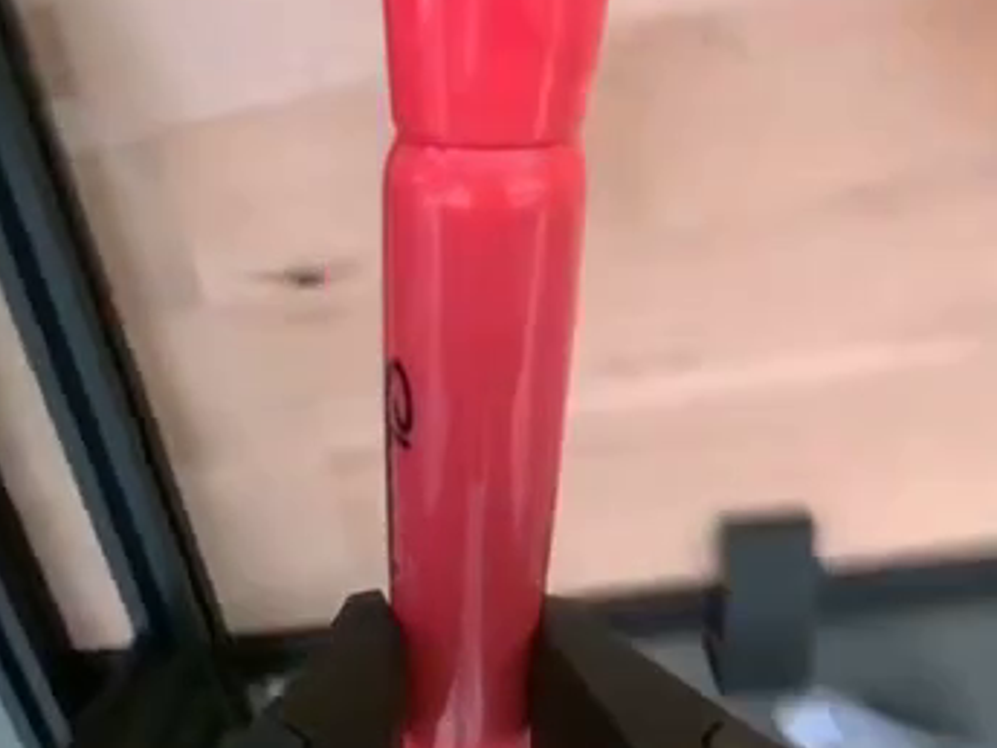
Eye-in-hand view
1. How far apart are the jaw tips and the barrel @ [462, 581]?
Roughly 23 mm.
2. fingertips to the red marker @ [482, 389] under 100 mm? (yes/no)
Yes.
